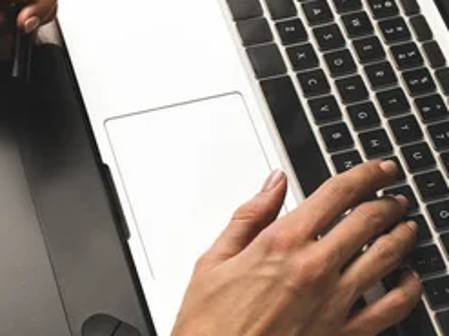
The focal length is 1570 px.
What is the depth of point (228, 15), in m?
1.034
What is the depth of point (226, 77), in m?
1.009
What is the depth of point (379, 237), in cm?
93.6
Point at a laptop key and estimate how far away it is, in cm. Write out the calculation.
Pixel: (295, 133)
Edges: (273, 79), (317, 186)
Apparent span = sqrt((317 - 273)^2 + (186 - 79)^2) = 116 px
Actual span ≈ 7.3 cm
Distance = focal length * actual span / apparent span = 1570 * 7.3 / 116 = 98.8 cm
